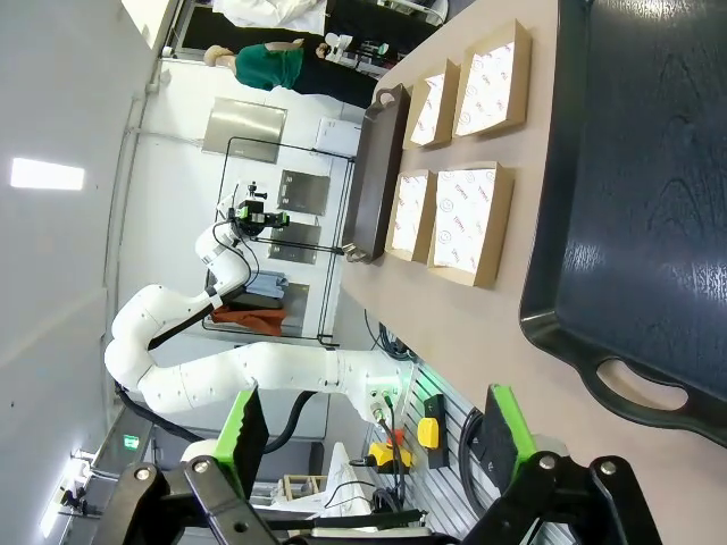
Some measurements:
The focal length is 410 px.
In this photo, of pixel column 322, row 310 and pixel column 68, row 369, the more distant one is pixel column 322, row 310.
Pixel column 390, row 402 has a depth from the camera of nine hundred forty-one millimetres.
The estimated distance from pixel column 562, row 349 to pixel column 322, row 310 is four thousand two hundred twenty-two millimetres.
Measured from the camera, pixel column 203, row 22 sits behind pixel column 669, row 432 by three thousand five hundred seventy-two millimetres.
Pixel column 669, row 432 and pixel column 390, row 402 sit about seven hundred fifty-nine millimetres from each other.
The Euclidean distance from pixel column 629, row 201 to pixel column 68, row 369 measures three thousand eight hundred sixty-three millimetres.
